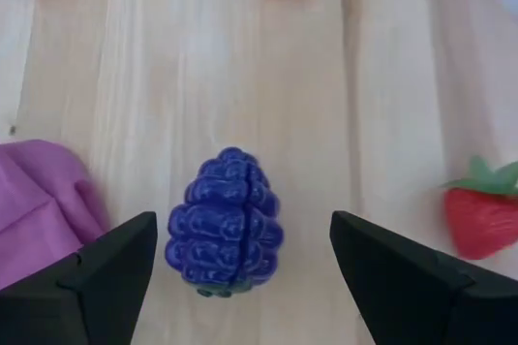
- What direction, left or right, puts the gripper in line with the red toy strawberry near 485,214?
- Right.
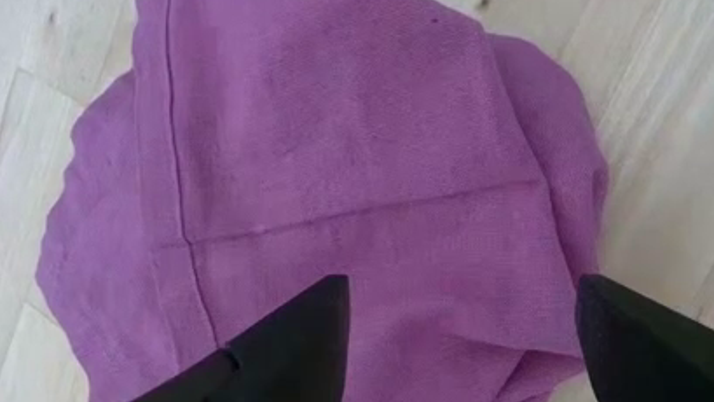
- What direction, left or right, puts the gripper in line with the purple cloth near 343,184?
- Left.
